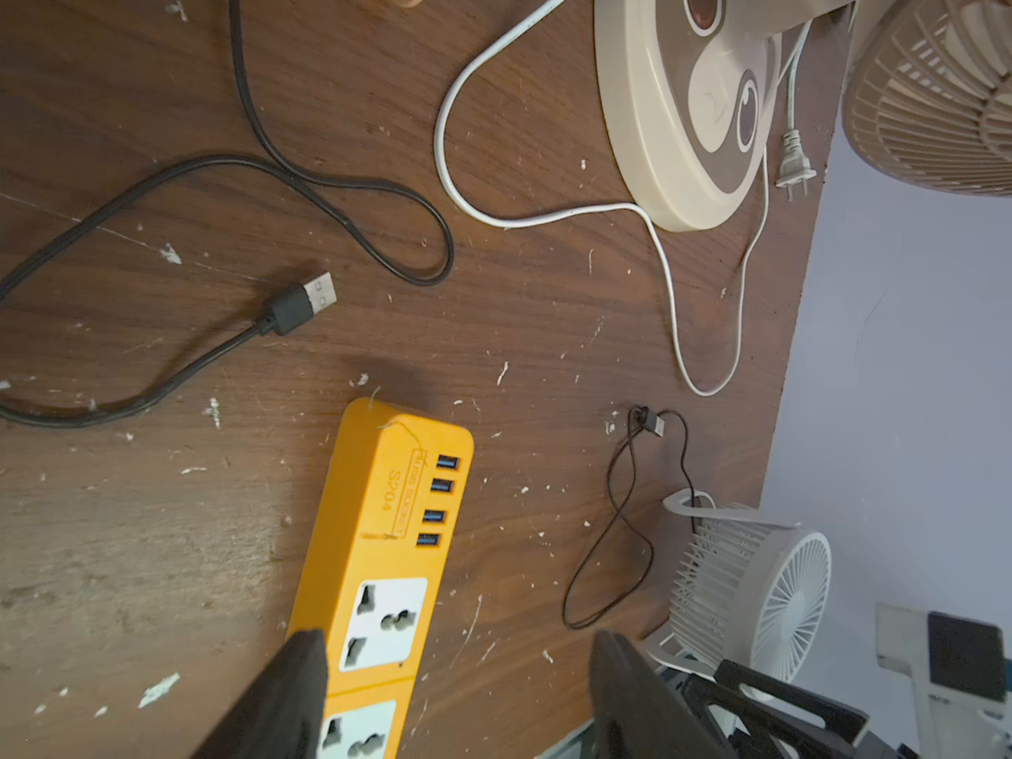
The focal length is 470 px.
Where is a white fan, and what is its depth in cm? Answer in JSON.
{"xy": [755, 573], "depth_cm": 33.0}
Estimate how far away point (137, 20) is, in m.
0.136
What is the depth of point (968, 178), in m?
0.241
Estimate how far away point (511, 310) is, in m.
0.248
